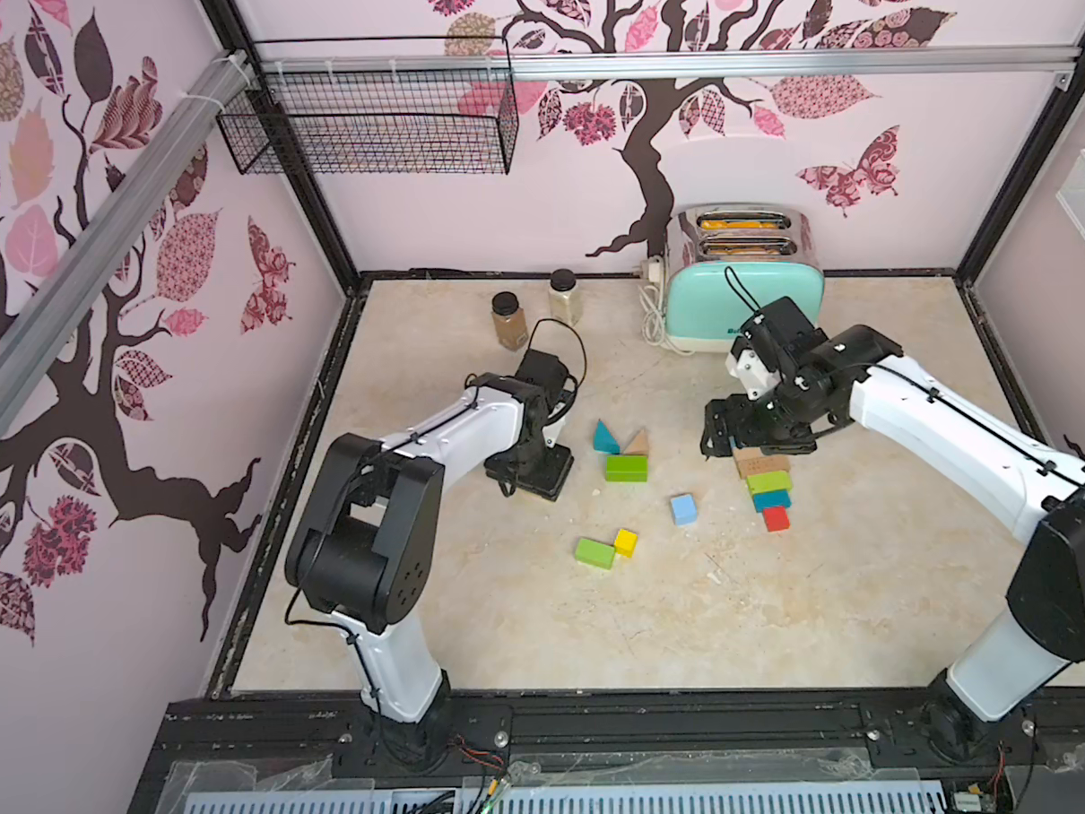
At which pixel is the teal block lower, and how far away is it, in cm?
(762, 501), 94.5 cm
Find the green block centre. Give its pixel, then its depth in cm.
(600, 555), 88.6 cm
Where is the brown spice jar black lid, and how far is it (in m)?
(512, 327), 1.081 m
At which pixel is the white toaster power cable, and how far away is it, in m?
(651, 288), 1.101 m
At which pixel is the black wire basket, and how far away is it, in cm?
(272, 126), 98.5 cm
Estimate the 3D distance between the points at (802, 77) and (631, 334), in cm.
49.7
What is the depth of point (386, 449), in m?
0.53
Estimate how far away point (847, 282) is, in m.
1.23
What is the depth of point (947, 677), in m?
0.65
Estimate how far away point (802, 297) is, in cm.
103.1
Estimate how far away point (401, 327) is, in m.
1.18
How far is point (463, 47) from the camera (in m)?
0.95
